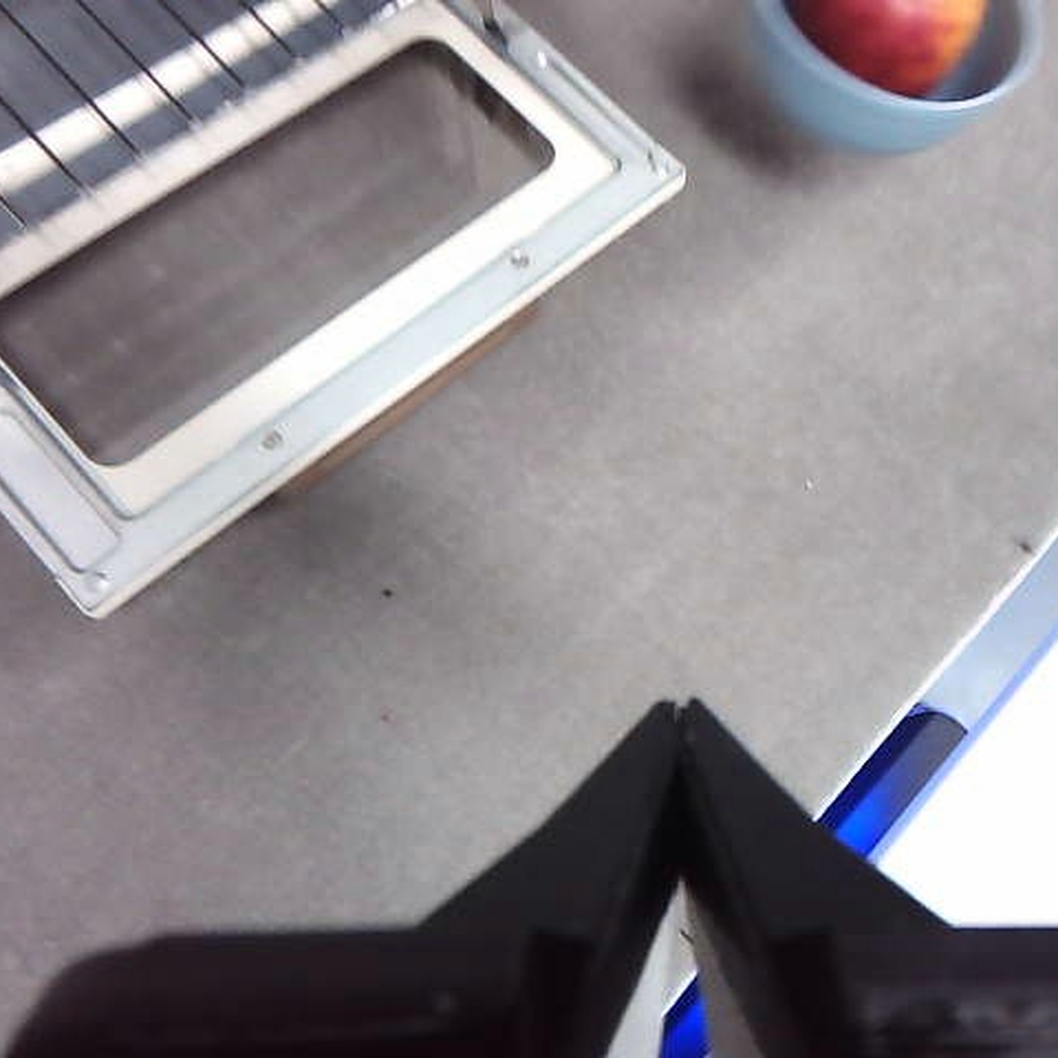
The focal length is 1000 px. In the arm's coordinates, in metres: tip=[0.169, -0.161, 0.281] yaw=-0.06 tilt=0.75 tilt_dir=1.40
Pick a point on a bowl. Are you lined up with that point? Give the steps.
Bowl: pixel (865, 117)
Where the gripper would land if it went straight down: (608, 885)
Error right in the picture ≈ 0.100 m
Error up in the picture ≈ 0.302 m
Picture right, in the arm's axes = (cos(yaw), sin(yaw)) = (cos(-0.06), sin(-0.06)) = (0.998, -0.060)
Picture up, in the arm's axes = (-sin(yaw), cos(yaw)) = (0.060, 0.998)
Move = error right × picture right + error up × picture up = 0.100 × (0.998, -0.060) + 0.302 × (0.060, 0.998) = (0.118, 0.295) m
Target = tip + move = (0.169, -0.161) + (0.118, 0.295) = (0.287, 0.134) m
Distance to move = √(0.118² + 0.295²) = 0.318 m
Lined up (within 0.02 m)? 0.318 ≥ 0.02, so no
